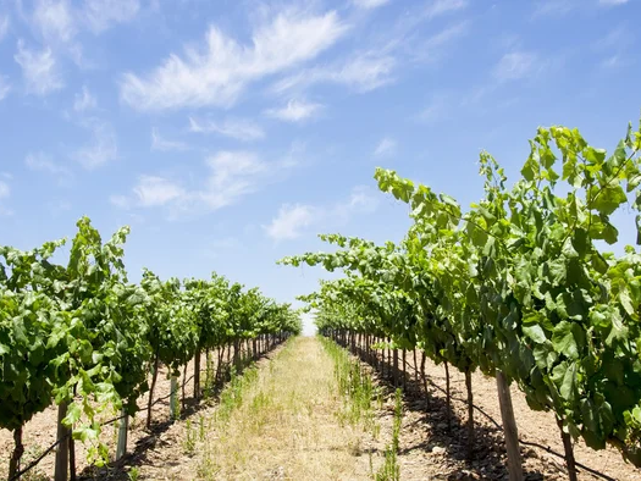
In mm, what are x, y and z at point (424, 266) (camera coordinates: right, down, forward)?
(1225, 311, 6381)

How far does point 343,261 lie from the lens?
22.6 ft

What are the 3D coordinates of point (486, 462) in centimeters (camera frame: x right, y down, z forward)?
(206, 275, 672)

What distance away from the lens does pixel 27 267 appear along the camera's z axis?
17.1 ft

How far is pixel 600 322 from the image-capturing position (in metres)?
2.87

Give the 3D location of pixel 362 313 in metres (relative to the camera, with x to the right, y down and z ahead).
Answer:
(1.25, 2.19, 16.28)

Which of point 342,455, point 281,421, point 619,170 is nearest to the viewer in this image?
point 619,170

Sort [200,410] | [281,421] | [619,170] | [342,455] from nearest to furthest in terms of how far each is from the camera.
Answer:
[619,170] < [342,455] < [281,421] < [200,410]

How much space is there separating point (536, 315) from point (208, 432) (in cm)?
730

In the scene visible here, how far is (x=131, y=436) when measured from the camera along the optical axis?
359 inches

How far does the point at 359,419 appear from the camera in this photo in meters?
9.32

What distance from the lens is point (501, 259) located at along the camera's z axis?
137 inches

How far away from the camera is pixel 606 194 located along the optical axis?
2672mm

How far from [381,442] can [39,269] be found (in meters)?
5.48

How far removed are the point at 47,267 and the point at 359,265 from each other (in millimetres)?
3541

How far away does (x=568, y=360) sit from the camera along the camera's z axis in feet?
10.3

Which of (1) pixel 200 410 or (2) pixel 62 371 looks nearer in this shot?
(2) pixel 62 371

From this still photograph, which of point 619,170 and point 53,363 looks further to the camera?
point 53,363

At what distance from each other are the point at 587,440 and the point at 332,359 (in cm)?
1985

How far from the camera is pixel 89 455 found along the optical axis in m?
2.96

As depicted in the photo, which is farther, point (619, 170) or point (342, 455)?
point (342, 455)

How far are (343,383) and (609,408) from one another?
9733 mm

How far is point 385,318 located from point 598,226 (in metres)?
8.87
